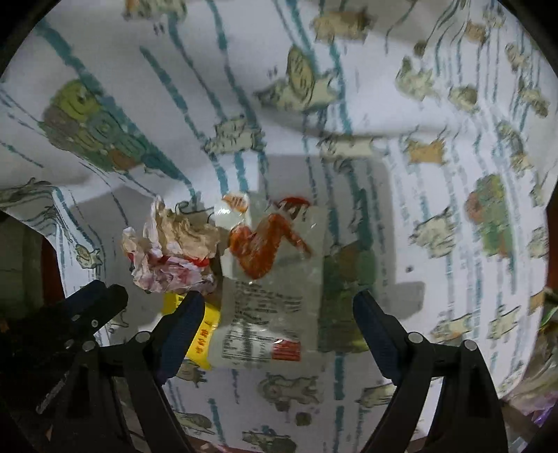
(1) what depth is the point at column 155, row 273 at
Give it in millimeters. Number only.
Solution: 105
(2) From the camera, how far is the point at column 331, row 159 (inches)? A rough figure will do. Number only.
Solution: 6
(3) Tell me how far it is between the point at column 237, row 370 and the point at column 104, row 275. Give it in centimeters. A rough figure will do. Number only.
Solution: 17
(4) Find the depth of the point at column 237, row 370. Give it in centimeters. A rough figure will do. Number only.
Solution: 14
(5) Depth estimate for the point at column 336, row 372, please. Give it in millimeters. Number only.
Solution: 124
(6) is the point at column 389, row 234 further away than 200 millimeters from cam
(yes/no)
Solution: no
